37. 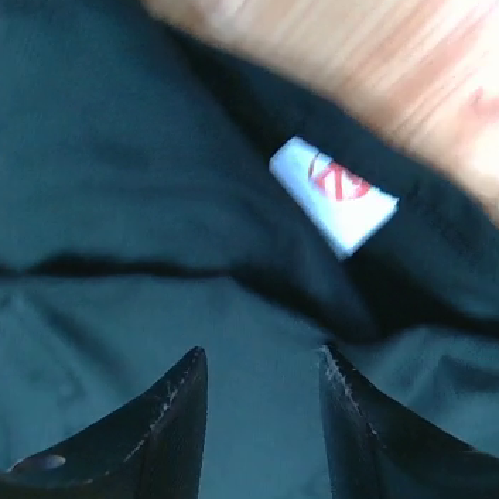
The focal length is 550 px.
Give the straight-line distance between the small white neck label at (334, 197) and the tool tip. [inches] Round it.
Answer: 2
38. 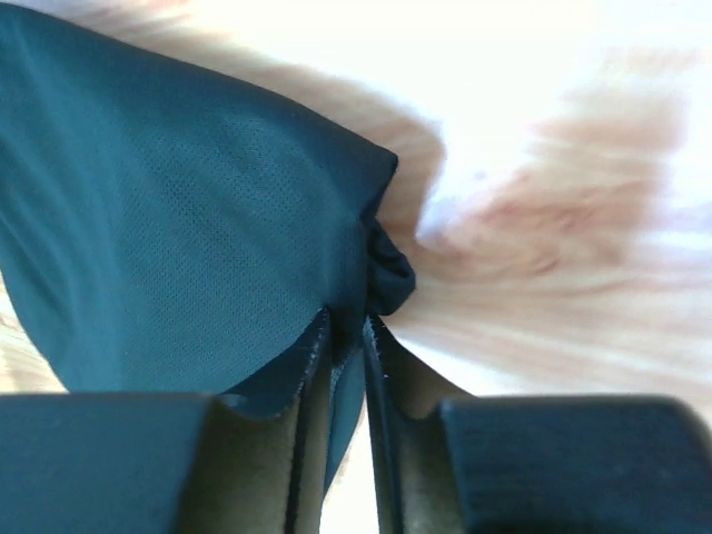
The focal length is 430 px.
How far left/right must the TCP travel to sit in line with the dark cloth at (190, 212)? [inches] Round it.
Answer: left by 2
